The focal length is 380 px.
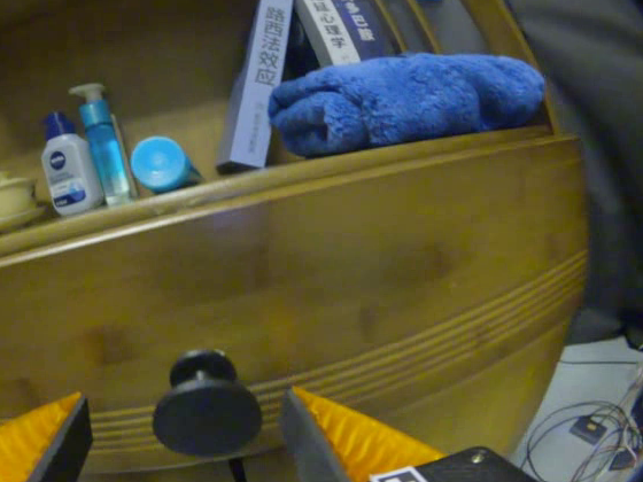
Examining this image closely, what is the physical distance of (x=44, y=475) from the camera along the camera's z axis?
60mm

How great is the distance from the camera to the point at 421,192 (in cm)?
17.2

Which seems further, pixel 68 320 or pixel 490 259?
pixel 490 259

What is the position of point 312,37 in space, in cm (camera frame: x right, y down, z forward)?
(1.2, -25.7, 36.5)

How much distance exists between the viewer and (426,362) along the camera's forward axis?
0.189 meters

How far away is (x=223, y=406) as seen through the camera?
11.5cm

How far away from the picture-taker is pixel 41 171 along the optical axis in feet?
1.355

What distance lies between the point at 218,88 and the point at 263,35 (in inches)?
7.00

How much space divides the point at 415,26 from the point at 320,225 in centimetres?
30.7

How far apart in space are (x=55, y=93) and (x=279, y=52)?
336 millimetres

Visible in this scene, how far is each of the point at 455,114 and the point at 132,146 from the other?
0.431 meters

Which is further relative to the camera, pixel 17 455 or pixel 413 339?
pixel 413 339

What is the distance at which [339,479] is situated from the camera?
81 millimetres

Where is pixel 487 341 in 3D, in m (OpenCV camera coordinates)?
(0.105, 0.064, 0.204)

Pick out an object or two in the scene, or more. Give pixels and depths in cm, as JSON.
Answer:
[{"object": "small cream cup", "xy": [6, 200], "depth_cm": 31.9}, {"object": "blue cap-like cylinder", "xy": [161, 164], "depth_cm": 19.5}, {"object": "folded blue towel", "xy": [401, 102], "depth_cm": 18.3}]

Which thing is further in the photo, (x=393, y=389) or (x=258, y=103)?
(x=258, y=103)

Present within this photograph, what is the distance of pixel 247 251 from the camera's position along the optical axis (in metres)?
0.148

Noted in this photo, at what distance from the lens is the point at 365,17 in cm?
35.8
